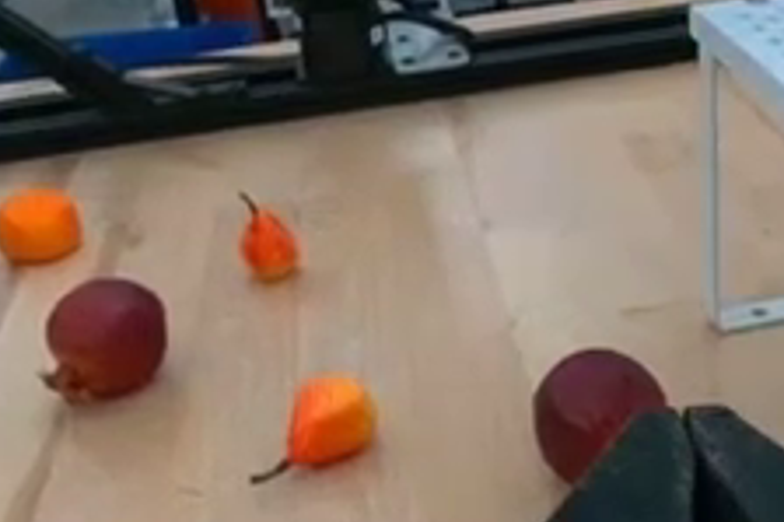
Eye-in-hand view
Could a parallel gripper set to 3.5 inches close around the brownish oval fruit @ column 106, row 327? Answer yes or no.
yes

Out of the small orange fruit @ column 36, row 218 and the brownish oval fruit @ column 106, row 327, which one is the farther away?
the small orange fruit

